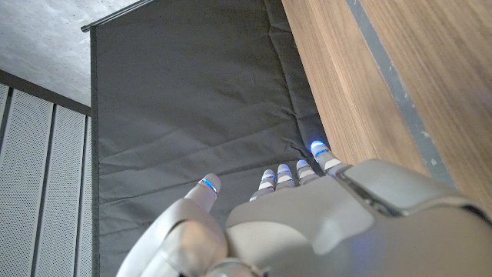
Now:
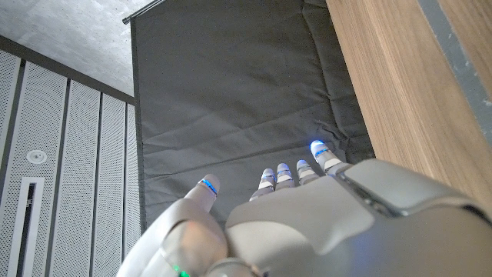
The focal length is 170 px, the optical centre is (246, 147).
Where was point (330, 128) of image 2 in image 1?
[297, 146]
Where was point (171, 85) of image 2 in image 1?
[134, 99]
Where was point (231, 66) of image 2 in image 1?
[199, 82]
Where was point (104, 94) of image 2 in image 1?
[59, 106]
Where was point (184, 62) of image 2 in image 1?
[149, 76]
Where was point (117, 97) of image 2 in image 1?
[75, 109]
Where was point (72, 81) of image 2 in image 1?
[16, 90]
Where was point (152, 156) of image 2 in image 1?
[110, 177]
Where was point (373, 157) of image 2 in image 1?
hidden
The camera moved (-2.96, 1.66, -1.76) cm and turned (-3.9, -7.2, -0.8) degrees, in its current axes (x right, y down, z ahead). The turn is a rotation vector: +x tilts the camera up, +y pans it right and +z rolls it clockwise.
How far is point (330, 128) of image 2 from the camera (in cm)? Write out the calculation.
Match in image 1: (297, 146)
Lens distortion: small
With the camera's turn undone = (297, 146) rotated by (3.9, 7.2, 0.8) degrees = (322, 135)
Shift in x = 322 - 330 = -8 px, too small to triangulate
Estimated depth ≈ 46.8 cm
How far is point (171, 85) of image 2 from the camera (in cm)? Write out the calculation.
Match in image 1: (134, 99)
Lens distortion: small, but non-square pixels can throw off triangulation
Estimated depth ≈ 71.5 cm
